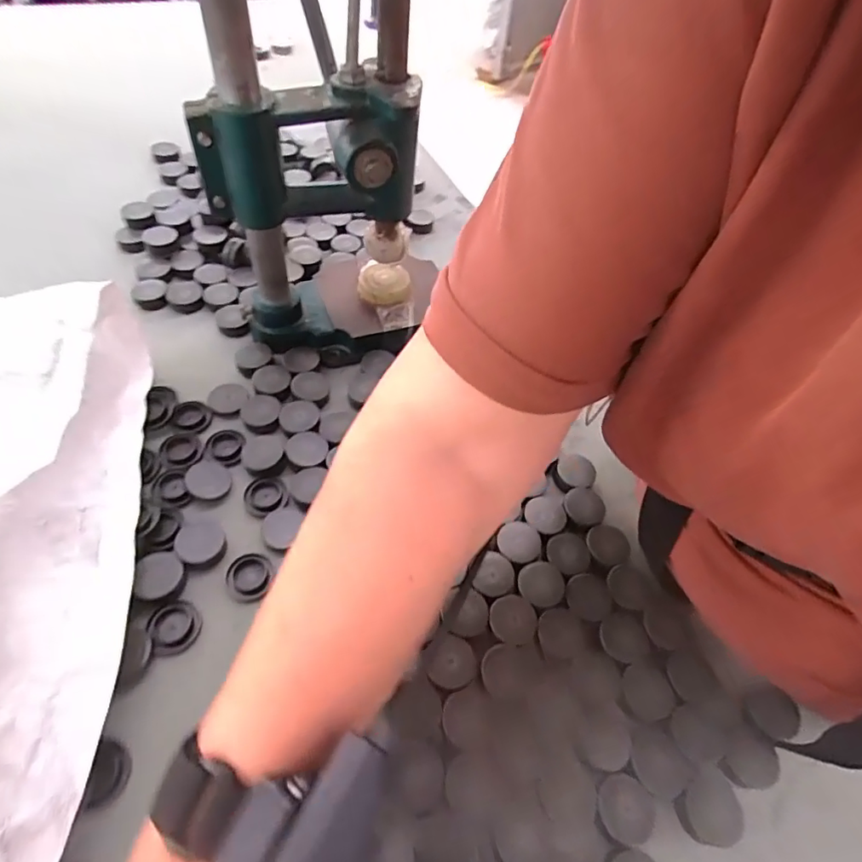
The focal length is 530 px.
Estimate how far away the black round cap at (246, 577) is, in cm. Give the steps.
Endpoints: (249, 553), (249, 602)
True size ≈ 3.4 cm
Size in the image = 602 - 553 = 49 px
Distance from the camera = focal length · true size / size in the image = 530 · 3.4 / 49 = 36.8 cm
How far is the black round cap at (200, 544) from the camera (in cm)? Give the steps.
Endpoints: (173, 544), (227, 544)
True size ≈ 3.8 cm
Size in the image = 227 - 173 = 54 px
Distance from the camera = focal length · true size / size in the image = 530 · 3.8 / 54 = 37.3 cm
